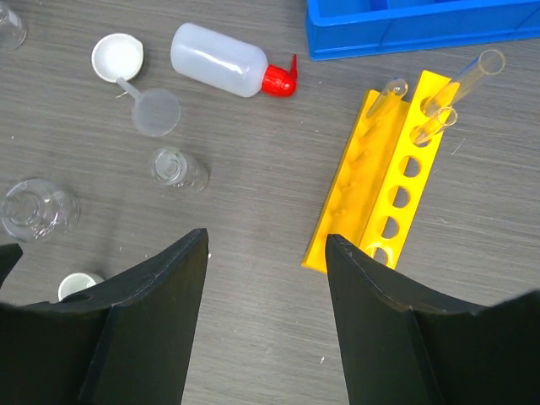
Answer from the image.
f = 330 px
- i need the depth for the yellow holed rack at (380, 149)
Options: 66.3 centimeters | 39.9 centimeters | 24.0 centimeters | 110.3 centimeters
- 39.9 centimeters
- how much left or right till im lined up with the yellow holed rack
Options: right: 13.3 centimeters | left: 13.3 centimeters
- right: 13.3 centimeters
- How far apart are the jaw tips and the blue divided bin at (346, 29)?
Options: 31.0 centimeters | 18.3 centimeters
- 31.0 centimeters
